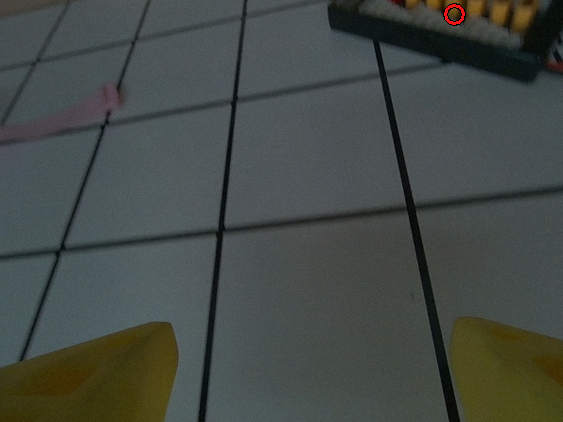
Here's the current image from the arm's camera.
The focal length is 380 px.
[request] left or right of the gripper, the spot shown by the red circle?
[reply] I'd say right.
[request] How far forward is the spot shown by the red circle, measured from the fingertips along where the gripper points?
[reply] 0.191 m from the fingertips.
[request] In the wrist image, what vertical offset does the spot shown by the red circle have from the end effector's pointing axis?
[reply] You need 0.074 m up.
